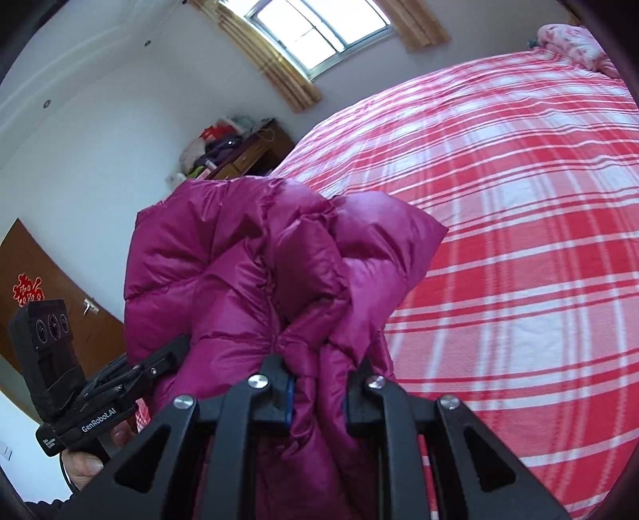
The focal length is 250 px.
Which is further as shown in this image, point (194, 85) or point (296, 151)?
point (194, 85)

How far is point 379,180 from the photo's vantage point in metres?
0.408

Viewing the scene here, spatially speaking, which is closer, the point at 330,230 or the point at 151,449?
the point at 151,449

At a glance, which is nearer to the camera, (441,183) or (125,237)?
(441,183)

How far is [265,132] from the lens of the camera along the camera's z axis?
209.3 centimetres

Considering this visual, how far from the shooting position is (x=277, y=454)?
0.080 metres

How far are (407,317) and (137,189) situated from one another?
7.992ft

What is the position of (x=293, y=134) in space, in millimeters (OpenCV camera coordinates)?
(-186, -1462, 2285)

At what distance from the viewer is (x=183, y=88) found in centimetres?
193.2

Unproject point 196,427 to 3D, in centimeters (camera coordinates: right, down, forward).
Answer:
(-3.8, 5.1, 6.2)

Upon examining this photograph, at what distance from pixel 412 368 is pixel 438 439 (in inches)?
4.94

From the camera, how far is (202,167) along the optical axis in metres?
1.808

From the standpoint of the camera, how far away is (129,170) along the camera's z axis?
1.680 m

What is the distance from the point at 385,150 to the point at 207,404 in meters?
0.548

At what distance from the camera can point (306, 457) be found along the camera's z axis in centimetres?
7.9

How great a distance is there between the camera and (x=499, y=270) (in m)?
0.172

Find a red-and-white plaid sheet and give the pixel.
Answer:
[519, 200]

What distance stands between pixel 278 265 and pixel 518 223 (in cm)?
23.9
